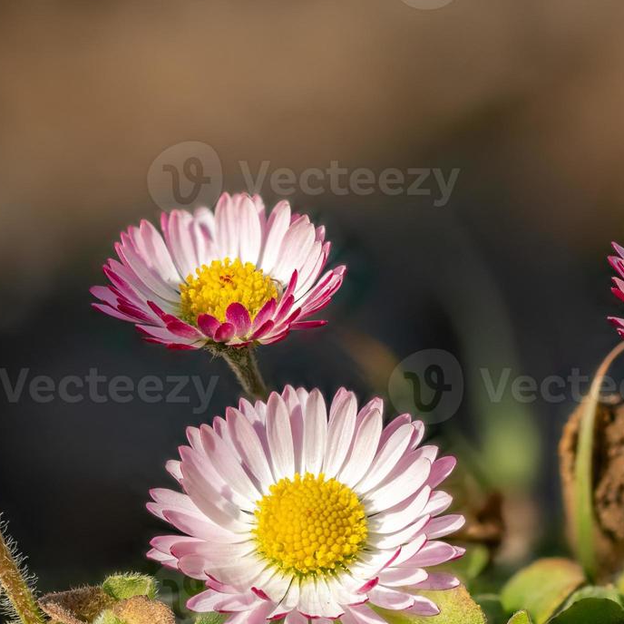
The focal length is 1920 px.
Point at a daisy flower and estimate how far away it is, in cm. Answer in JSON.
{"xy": [307, 521], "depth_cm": 14.3}
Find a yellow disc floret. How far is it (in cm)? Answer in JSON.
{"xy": [310, 525], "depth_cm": 14.3}
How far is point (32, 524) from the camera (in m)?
0.21
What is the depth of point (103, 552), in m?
0.21
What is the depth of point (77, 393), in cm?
22.1
